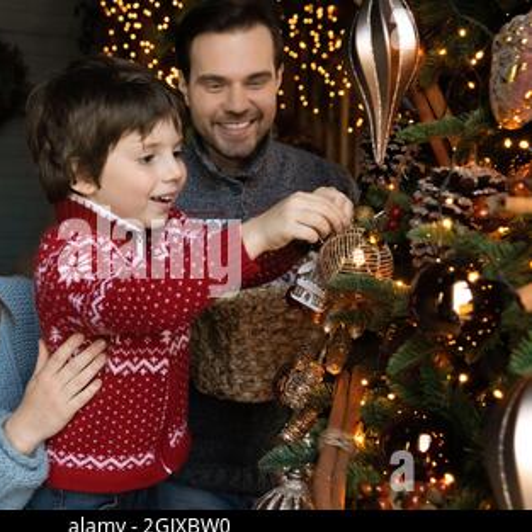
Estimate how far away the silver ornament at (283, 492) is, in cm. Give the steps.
Edge pixels: (255, 504), (312, 503)
Physical span ≈ 7.1 cm
Apparent span = √((312 − 255)² + (504 − 503)²) = 57 px
Focal length ≈ 900 px
Depth = focal length × physical span / apparent span = 900 × 7.1 / 57 = 112.1 cm
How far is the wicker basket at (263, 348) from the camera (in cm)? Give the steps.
Edge pixels: (191, 337), (321, 337)
Physical span ≈ 19.4 cm
Apparent span = 321 − 191 = 130 px
Depth = focal length × physical span / apparent span = 900 × 19.4 / 130 = 134.3 cm
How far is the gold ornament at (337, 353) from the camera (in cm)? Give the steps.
Edge pixels: (343, 325), (331, 374)
Physical span ≈ 6.7 cm
Apparent span = √((343 − 331)² + (374 − 325)²) = 50 px
Depth = focal length × physical span / apparent span = 900 × 6.7 / 50 = 120.6 cm
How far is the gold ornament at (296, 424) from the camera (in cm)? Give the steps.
Edge pixels: (313, 409), (283, 443)
Physical span ≈ 6.2 cm
Apparent span = √((313 − 283)² + (443 − 409)²) = 45 px
Depth = focal length × physical span / apparent span = 900 × 6.2 / 45 = 124.0 cm
